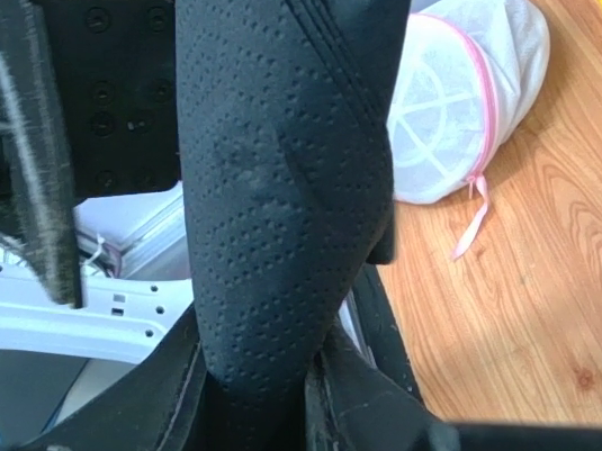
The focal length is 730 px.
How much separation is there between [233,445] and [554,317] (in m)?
0.459

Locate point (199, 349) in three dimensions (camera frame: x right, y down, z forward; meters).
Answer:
(-0.016, 0.019, 0.112)

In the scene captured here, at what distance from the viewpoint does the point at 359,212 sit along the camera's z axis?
97mm

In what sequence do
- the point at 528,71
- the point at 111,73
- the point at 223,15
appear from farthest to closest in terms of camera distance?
the point at 528,71 → the point at 111,73 → the point at 223,15

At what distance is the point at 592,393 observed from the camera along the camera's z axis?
0.490 m

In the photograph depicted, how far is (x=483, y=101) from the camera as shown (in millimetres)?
568

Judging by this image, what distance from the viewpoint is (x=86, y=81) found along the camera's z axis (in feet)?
0.580

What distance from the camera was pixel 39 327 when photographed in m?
0.495

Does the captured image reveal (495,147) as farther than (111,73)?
Yes

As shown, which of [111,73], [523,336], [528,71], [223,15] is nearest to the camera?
[223,15]

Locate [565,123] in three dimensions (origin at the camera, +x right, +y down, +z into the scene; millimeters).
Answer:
(209, -81, 589)

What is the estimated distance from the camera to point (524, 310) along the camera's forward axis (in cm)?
54.5

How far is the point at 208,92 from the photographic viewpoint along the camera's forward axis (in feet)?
0.306

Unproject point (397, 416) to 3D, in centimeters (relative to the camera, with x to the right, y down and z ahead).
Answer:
(1.1, 2.3, 8.7)

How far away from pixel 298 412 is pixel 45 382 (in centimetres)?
84.7

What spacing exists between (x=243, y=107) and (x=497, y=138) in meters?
0.520

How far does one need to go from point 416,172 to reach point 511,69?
4.34 inches

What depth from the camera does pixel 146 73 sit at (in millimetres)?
182

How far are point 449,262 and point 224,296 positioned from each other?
51.7cm

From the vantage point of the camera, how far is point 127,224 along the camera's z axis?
0.890m

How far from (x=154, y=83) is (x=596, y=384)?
0.410 metres

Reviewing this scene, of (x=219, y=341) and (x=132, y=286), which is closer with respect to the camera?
(x=219, y=341)

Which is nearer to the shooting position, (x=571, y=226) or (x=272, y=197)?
(x=272, y=197)
